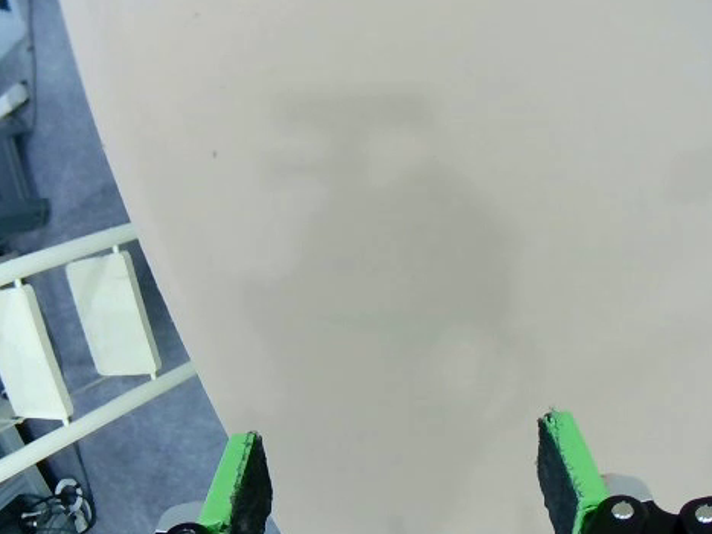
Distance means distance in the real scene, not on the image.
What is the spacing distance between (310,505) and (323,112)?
268mm

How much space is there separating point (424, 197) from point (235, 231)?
11.4 cm

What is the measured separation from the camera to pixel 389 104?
0.933 ft

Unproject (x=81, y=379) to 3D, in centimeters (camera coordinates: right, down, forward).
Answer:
(-81.1, 32.1, 146.8)

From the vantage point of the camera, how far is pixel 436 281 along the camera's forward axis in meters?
0.30

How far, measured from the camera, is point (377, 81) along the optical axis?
283 millimetres

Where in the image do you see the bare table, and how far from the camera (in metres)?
(500,147), 0.277 metres

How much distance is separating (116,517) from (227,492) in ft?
6.25

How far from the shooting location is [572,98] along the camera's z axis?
0.854 feet

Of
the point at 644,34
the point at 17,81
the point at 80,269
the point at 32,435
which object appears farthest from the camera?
the point at 32,435

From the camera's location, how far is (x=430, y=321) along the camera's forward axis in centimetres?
31.2

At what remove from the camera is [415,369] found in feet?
1.06

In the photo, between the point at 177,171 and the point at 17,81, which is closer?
the point at 177,171

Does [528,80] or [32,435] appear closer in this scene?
[528,80]

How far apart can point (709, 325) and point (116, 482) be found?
1.78m

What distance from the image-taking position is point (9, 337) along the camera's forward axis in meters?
1.06

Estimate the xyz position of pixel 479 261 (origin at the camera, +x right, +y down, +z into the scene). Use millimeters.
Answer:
(67, -3, 296)

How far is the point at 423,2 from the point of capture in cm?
26.5
